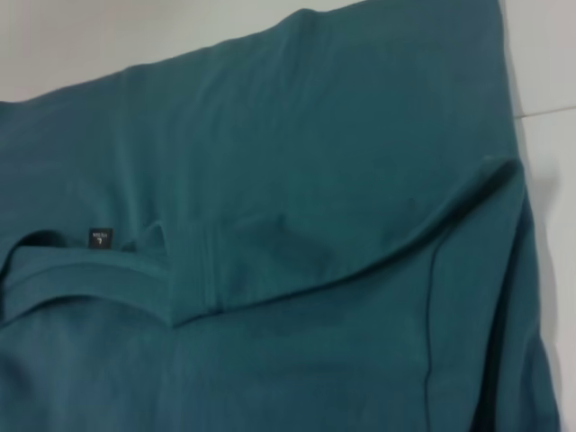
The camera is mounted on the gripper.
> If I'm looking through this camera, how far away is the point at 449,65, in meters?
It's roughly 0.386 meters from the lens.
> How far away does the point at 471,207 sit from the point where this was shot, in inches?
Around 11.6 inches.
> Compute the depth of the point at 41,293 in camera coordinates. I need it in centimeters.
The depth is 37.9 centimeters.
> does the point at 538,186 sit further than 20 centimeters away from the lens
yes
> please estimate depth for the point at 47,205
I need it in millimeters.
Roughly 452 millimeters.
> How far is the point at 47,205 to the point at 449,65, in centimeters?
That's roughly 33.3 centimeters.
